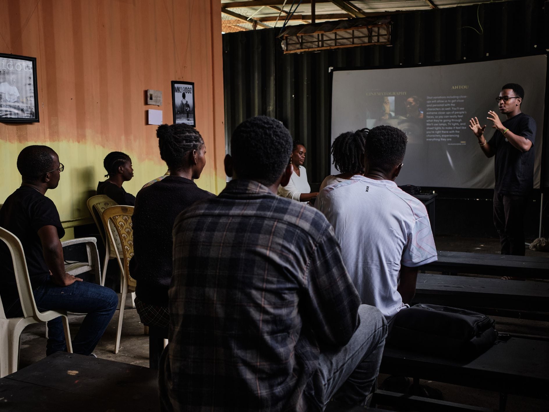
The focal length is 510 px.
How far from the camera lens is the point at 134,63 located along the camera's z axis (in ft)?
16.1

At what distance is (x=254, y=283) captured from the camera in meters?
1.20

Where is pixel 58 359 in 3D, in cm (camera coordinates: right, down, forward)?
(-82, 58, 194)

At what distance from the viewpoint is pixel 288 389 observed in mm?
1256

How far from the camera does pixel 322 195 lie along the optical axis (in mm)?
2397

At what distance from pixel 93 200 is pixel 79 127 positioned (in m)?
0.70

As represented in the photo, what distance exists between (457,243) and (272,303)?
6.09 m

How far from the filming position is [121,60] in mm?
4756

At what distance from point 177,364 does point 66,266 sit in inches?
92.1

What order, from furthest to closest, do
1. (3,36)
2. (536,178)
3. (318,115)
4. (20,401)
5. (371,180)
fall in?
1. (318,115)
2. (536,178)
3. (3,36)
4. (371,180)
5. (20,401)

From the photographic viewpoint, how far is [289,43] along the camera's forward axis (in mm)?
7106

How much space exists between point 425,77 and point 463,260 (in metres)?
4.33

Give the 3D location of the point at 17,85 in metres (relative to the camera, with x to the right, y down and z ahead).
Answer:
(-1.91, -0.90, 3.79)

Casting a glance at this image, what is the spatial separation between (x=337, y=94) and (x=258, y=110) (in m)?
1.32

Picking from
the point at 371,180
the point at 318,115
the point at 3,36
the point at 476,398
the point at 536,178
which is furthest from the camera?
the point at 318,115

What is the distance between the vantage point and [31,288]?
247 centimetres

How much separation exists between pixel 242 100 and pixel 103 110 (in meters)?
3.82

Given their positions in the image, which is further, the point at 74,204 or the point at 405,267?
the point at 74,204

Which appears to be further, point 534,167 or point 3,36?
point 534,167

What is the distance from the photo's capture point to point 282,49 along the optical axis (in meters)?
7.84

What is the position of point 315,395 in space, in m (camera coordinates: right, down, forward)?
(0.11, 0.50, 1.34)

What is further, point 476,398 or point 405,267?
point 476,398

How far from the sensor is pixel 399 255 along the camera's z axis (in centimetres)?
197
